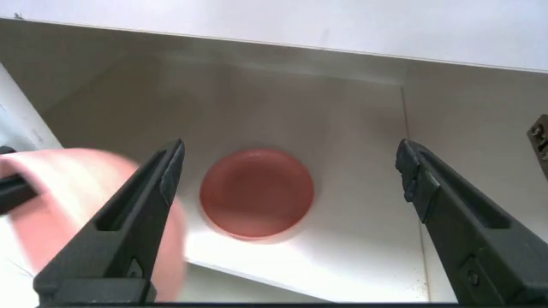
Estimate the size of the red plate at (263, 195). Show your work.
Actual size ≈ 16.0 cm
Opposite edges: (199, 195), (314, 195)
Size in pixels = 314 - 199 = 115 px
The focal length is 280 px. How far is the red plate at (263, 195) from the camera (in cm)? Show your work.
Depth = focal length * actual size / size in pixels = 280 * 16.0 / 115 = 39.0 cm
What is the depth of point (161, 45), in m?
0.650
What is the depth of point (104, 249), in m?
0.065
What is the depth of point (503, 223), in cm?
7.9
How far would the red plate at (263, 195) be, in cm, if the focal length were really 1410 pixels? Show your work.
Depth = focal length * actual size / size in pixels = 1410 * 16.0 / 115 = 196.2 cm
